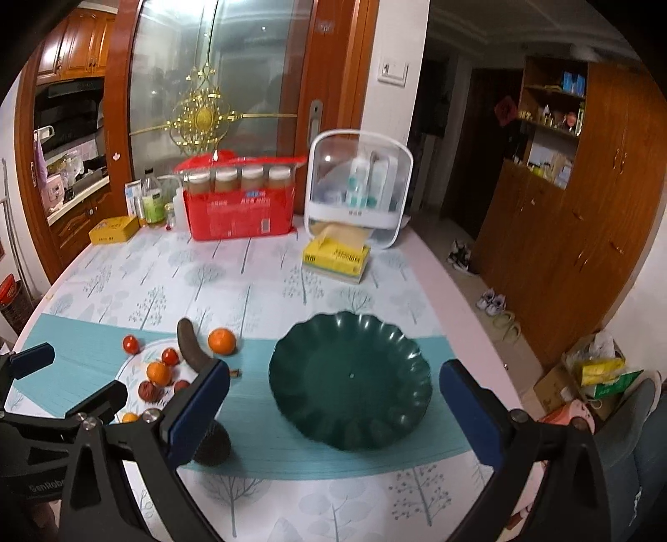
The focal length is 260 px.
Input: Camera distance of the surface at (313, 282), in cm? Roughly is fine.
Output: about 55 cm
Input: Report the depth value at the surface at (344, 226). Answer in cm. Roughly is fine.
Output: about 54 cm
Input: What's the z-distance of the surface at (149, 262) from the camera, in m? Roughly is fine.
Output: about 0.53 m
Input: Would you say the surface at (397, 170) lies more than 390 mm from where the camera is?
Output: yes
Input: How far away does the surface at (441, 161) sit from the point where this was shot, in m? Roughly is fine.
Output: about 2.84 m
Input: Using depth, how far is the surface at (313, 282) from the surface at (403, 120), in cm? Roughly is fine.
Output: about 58 cm
